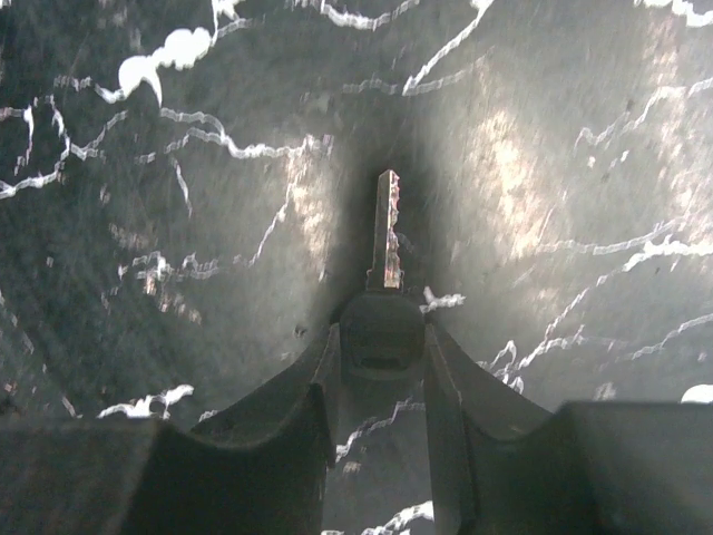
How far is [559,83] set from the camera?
0.414 ft

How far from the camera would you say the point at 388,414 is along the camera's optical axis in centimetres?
16.0

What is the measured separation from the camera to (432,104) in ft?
0.431

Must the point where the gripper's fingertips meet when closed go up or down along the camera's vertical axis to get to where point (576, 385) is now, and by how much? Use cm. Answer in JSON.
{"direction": "down", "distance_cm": 1.9}

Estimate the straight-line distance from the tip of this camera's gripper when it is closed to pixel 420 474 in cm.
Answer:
5.8

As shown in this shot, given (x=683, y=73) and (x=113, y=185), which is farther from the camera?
(x=113, y=185)

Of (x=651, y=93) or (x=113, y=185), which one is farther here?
(x=113, y=185)

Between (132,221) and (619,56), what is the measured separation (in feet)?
0.478

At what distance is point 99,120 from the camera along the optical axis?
0.142 meters

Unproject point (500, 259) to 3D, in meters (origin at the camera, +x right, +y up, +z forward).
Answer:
(0.043, 0.002, 0.141)

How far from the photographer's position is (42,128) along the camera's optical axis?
0.145m

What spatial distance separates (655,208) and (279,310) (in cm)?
11.6

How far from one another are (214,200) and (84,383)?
81 millimetres

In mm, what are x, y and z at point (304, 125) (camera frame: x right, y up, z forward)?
(-14, 40, 136)

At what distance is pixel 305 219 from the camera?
0.144 m

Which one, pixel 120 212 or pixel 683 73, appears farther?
pixel 120 212

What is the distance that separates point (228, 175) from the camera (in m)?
0.143

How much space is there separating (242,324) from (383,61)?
0.293 ft

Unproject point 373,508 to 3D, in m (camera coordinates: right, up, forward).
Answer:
(0.006, -0.087, 0.172)

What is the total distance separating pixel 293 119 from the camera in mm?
136

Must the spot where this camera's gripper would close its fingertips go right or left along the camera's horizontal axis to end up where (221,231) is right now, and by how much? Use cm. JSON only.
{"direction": "left", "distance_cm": 4.3}

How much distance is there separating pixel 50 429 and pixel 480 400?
0.065m

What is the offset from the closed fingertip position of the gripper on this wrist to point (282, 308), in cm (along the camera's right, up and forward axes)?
(-2.6, 0.6, 0.4)

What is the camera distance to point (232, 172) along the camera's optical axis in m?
0.142

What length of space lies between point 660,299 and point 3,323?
209 mm
